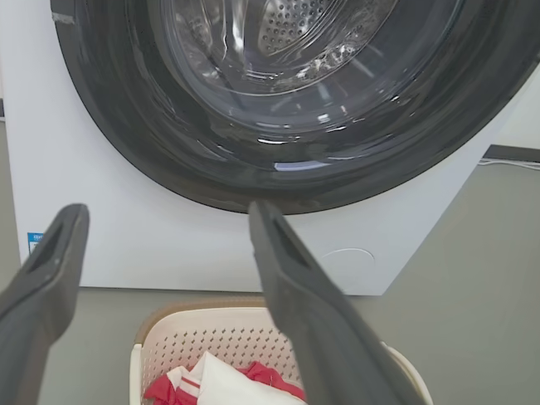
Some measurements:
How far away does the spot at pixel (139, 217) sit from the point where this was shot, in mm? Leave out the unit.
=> 537
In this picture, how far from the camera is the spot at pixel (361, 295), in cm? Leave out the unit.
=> 76.3
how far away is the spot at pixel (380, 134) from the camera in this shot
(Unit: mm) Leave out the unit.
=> 508
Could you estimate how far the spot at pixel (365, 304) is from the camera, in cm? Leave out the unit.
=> 75.2
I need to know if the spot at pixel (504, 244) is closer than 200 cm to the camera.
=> yes
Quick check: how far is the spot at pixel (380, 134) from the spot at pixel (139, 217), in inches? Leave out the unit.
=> 12.6
